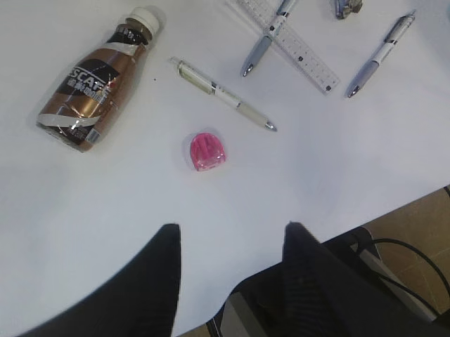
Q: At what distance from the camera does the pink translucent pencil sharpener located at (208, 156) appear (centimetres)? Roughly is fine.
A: 39 cm
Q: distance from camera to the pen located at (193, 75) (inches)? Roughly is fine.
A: 16 in
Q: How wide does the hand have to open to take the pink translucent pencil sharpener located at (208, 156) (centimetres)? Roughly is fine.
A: 4 cm
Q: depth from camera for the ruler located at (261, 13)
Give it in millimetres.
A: 424 mm
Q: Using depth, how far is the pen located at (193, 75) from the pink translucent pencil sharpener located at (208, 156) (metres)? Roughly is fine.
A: 0.10 m
